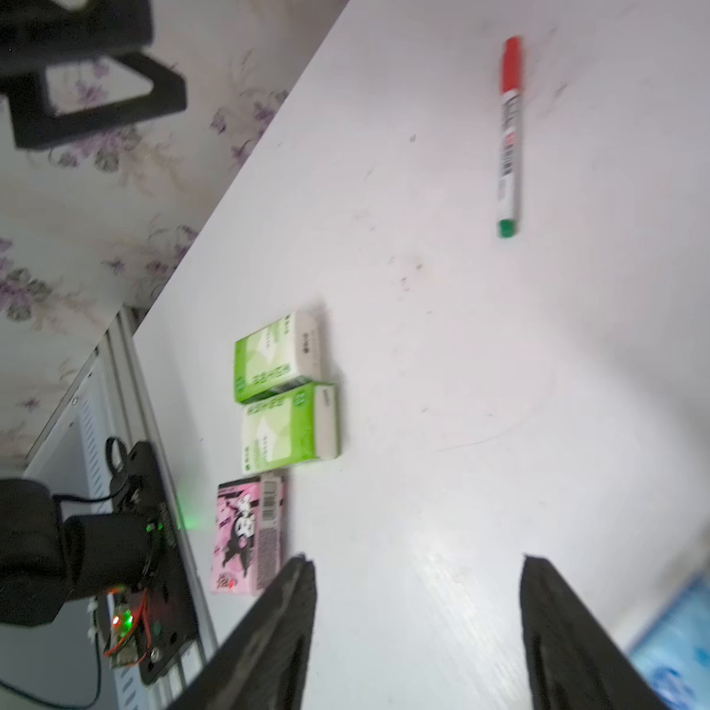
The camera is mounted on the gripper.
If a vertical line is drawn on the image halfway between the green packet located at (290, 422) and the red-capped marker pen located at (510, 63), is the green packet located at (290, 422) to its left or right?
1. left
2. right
1.
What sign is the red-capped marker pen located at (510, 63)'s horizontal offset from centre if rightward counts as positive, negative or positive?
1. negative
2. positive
2.
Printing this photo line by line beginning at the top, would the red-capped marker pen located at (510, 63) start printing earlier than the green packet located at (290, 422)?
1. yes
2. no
1.
